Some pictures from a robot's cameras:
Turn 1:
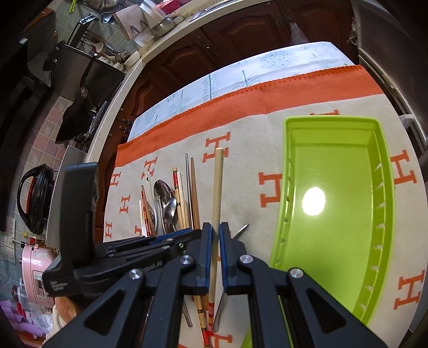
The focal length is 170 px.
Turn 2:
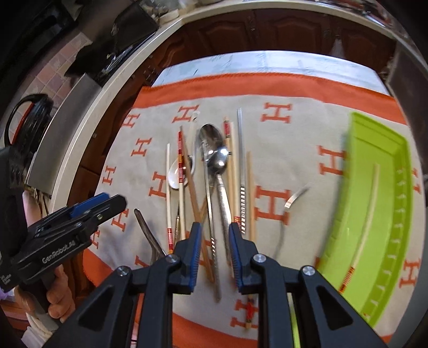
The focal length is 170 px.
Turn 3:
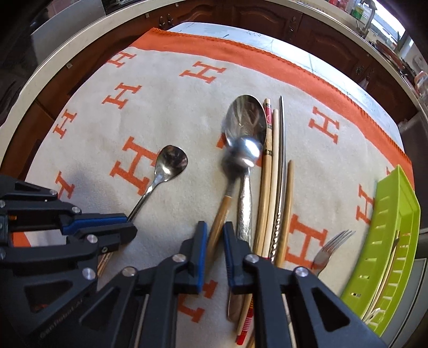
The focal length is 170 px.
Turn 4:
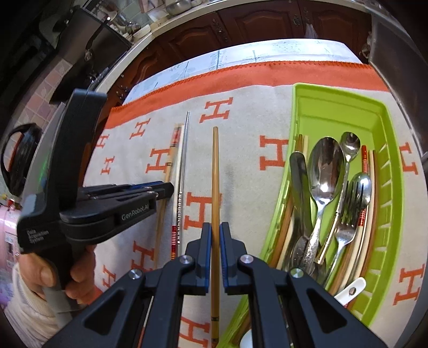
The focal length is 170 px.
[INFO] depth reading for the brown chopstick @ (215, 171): 14.0 cm
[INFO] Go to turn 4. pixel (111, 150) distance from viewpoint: 32.8 cm
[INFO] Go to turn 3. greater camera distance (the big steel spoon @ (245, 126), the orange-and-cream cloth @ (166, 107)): the orange-and-cream cloth
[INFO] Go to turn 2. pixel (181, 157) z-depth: 24.5 cm
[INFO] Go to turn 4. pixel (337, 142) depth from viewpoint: 12.0 cm
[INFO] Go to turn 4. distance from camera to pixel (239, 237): 15.6 cm
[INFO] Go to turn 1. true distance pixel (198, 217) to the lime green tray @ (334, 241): 18.2 cm
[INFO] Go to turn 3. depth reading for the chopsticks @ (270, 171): 13.8 cm
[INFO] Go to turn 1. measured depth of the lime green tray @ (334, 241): 13.0 cm
